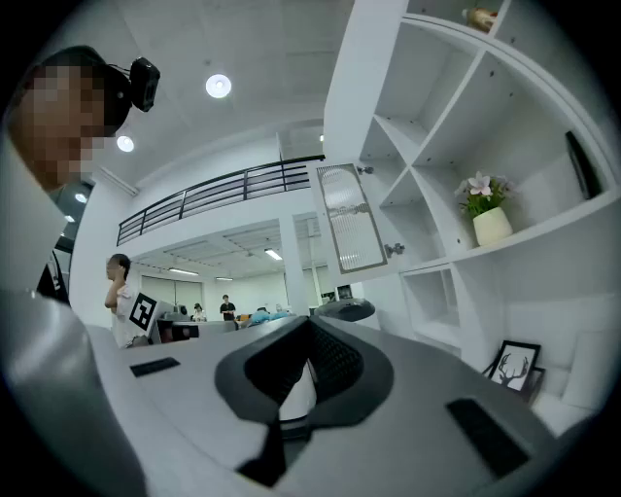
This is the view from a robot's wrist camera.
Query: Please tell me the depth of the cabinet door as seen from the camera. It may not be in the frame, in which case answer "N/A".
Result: roughly 0.63 m
